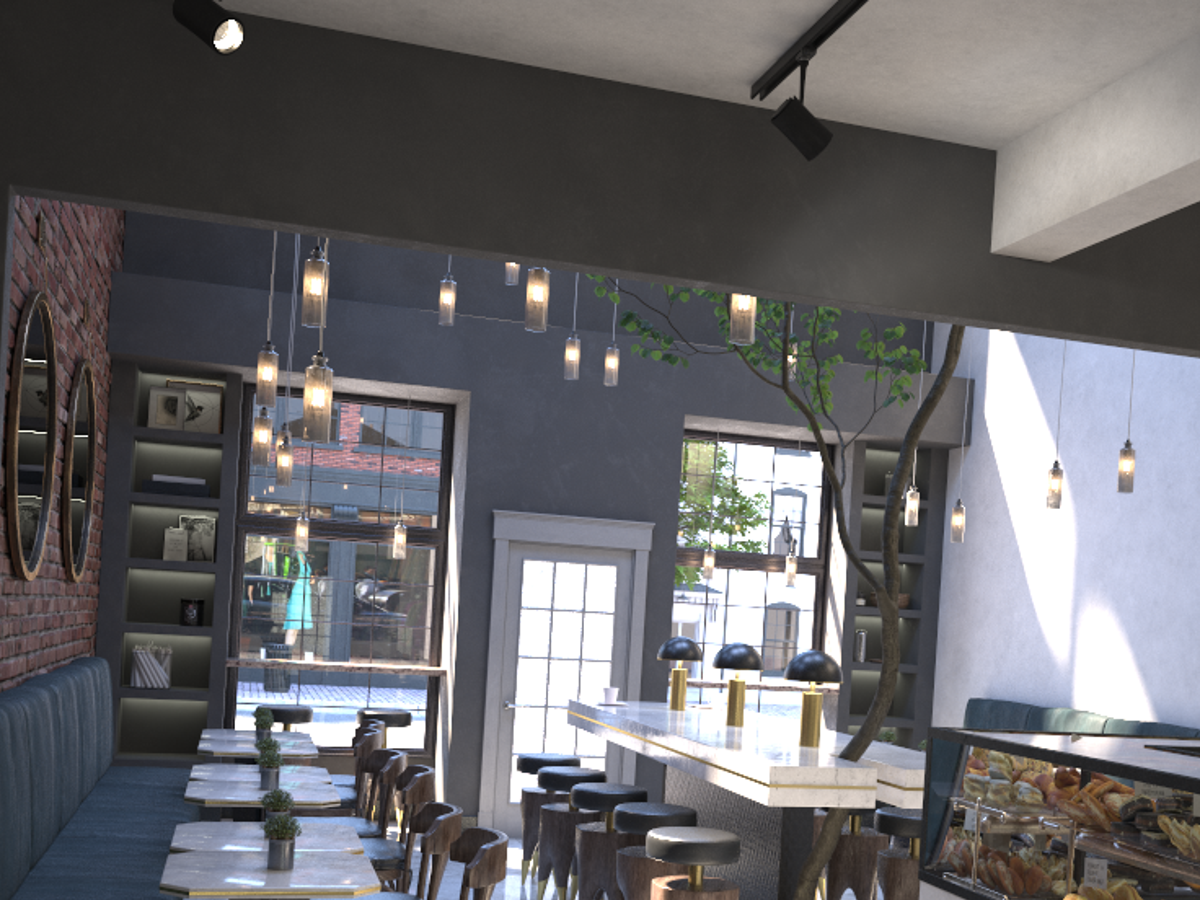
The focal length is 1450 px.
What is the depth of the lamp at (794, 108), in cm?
353.3
